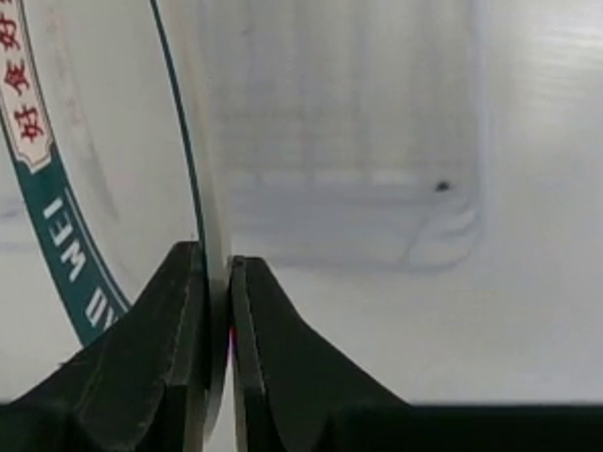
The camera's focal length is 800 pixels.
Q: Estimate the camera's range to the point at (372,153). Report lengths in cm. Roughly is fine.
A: Approximately 42 centimeters
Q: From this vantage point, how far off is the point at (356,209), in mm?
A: Approximately 433 millimeters
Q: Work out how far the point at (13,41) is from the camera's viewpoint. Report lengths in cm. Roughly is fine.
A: Approximately 22 centimeters
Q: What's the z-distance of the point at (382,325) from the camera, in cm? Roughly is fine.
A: Approximately 44 centimeters
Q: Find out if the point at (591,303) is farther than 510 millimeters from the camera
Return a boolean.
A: False
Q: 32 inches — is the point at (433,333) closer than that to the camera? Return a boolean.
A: True
